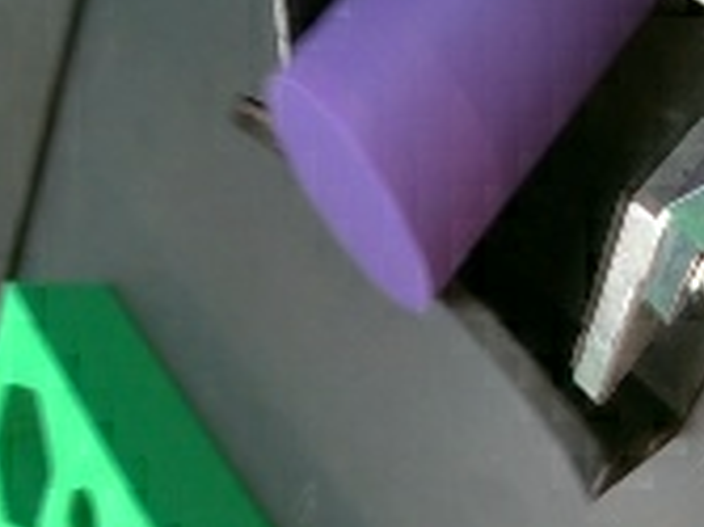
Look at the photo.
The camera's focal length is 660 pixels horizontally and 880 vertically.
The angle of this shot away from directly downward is 38 degrees.
